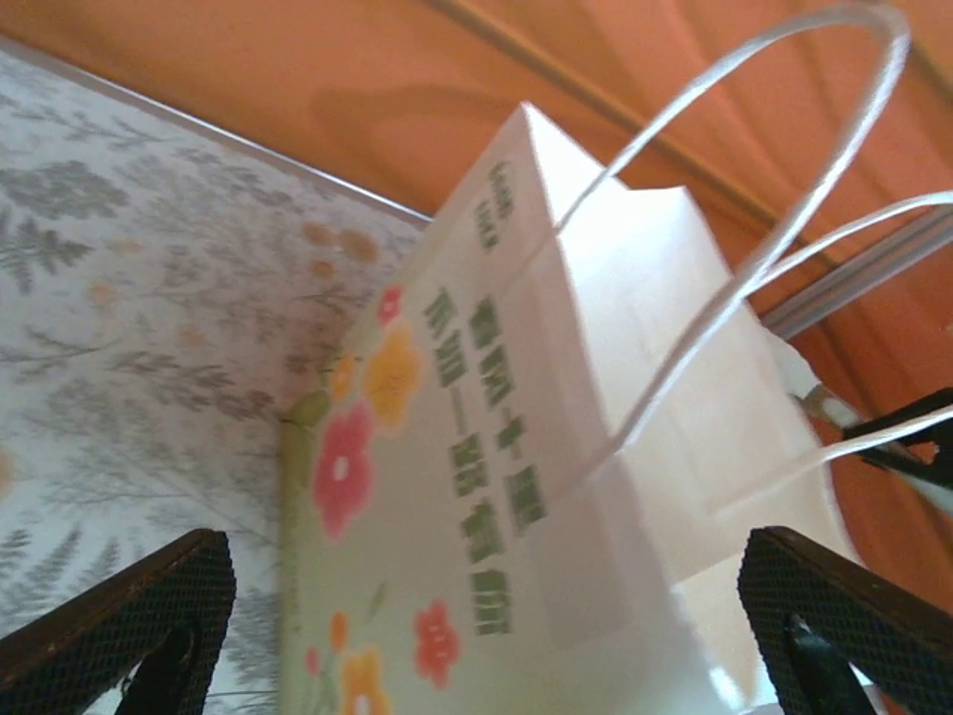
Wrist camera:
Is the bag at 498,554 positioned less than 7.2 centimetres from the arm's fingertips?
No

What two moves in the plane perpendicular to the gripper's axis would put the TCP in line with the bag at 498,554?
Right 0.4 centimetres, then down 6.7 centimetres

